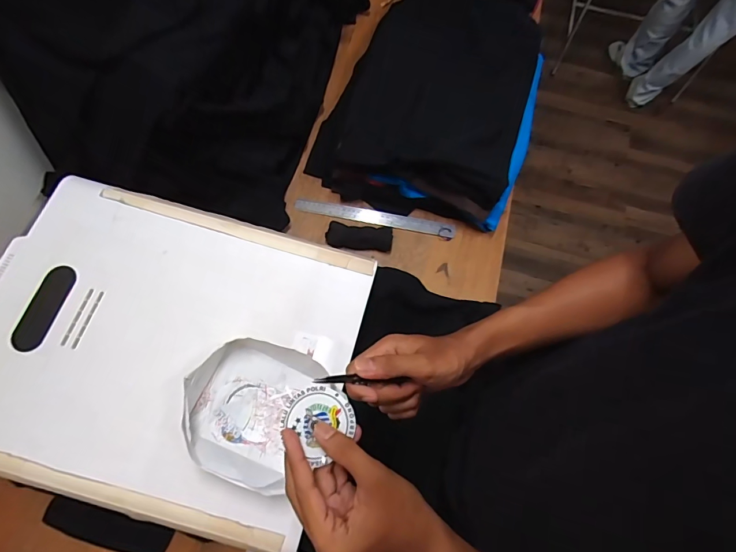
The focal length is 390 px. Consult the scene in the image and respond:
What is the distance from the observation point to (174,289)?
55.7 centimetres

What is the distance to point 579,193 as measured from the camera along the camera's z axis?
1.777 m

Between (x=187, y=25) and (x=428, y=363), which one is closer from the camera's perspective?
(x=428, y=363)

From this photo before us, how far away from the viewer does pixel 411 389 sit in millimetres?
380

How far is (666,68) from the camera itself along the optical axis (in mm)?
1773

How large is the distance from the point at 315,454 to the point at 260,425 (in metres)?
0.200

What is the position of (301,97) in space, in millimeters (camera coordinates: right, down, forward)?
(-123, -332, 736)

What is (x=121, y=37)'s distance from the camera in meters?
0.522

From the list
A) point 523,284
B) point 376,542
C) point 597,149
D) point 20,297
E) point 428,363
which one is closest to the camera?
point 376,542

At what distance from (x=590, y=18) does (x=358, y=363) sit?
239.4 cm

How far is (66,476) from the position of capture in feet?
1.574

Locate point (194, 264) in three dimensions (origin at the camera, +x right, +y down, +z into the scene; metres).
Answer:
(-0.249, -0.016, 0.567)

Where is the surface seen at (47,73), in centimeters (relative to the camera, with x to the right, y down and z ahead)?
(-45.2, -28.5, 55.6)

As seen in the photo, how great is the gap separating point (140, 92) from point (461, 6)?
0.795 meters

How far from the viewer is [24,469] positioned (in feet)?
1.577

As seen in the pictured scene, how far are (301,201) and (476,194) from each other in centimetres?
34.3

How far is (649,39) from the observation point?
1880 mm

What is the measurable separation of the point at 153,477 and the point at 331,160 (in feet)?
1.929

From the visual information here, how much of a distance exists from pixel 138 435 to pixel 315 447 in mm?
299

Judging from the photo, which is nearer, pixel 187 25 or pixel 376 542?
pixel 376 542

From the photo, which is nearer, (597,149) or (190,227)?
(190,227)

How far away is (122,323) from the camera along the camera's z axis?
0.543m

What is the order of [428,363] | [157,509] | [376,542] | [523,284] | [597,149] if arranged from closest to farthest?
[376,542] → [428,363] → [157,509] → [523,284] → [597,149]
